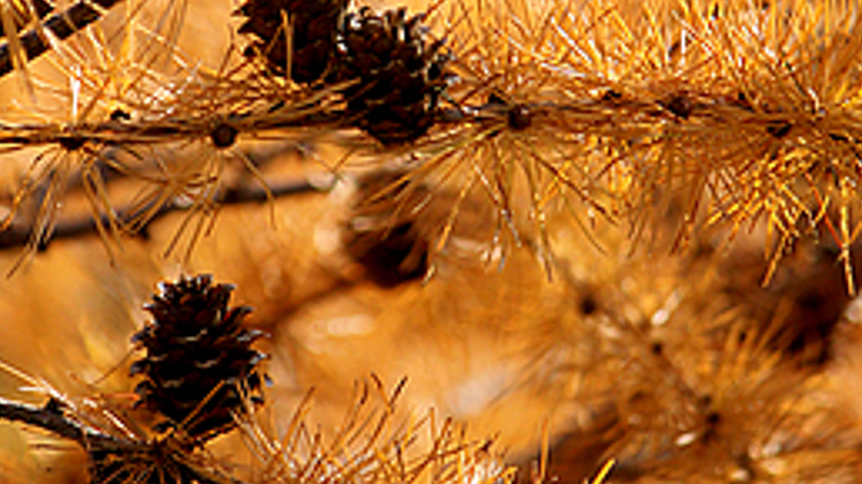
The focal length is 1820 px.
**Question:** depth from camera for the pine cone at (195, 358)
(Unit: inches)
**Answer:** Maybe 14.1 in.

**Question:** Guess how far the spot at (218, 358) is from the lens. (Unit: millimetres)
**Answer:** Somewhere near 358 mm.

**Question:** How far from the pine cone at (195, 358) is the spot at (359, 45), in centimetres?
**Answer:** Looks like 7.1 cm.

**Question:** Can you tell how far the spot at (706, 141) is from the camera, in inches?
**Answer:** Approximately 13.6 in.

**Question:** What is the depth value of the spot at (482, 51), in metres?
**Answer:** 0.364 m from the camera.

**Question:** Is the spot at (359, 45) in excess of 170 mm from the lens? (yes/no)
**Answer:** yes

